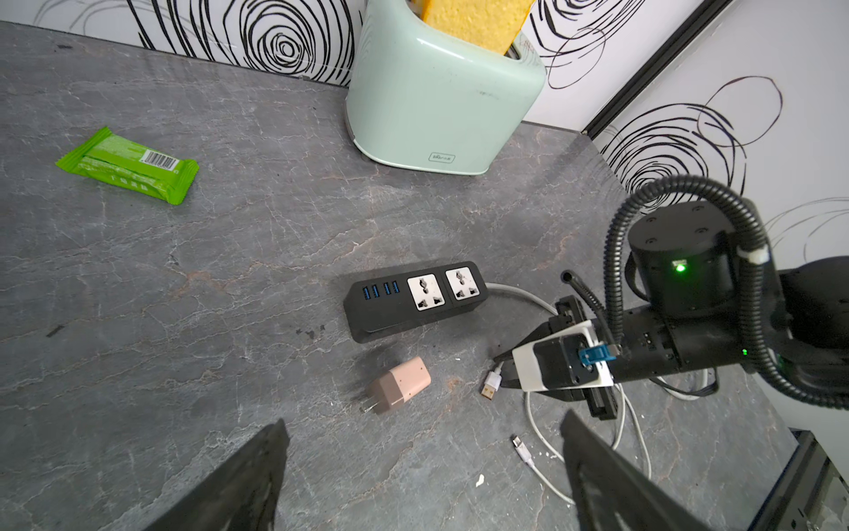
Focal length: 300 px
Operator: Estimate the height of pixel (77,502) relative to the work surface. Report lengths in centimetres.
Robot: about 0.0 centimeters
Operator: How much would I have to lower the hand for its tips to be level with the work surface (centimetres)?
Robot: about 18.5 centimeters
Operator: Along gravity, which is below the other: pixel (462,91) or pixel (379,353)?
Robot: pixel (379,353)
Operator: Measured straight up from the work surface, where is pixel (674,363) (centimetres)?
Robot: about 14.2 centimeters
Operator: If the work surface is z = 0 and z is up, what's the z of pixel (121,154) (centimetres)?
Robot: about 1.7 centimeters
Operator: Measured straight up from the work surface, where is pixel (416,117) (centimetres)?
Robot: about 8.8 centimeters
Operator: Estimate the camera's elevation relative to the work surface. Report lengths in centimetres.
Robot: about 28.4 centimeters
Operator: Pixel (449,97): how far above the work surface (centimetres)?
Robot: about 12.0 centimeters
